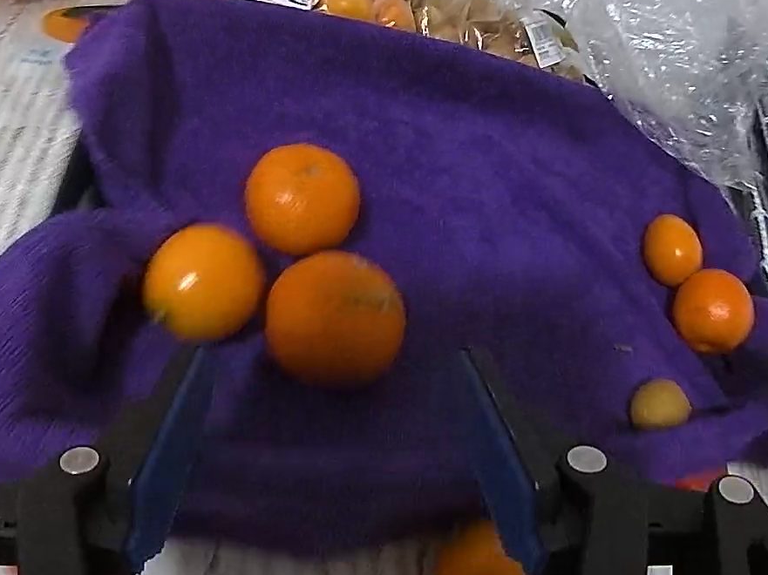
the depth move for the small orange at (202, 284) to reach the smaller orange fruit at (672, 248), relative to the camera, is farther
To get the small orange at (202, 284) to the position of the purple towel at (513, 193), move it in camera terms 124 millimetres to the right, 30 millimetres up and 106 millimetres forward.
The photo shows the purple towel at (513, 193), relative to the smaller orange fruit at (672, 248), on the left.
